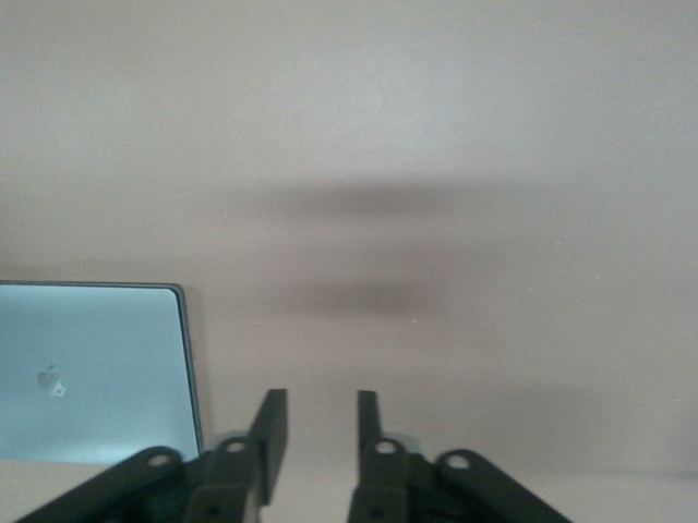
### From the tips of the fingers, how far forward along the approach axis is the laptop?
About 27.0 cm

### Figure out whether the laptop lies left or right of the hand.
Left

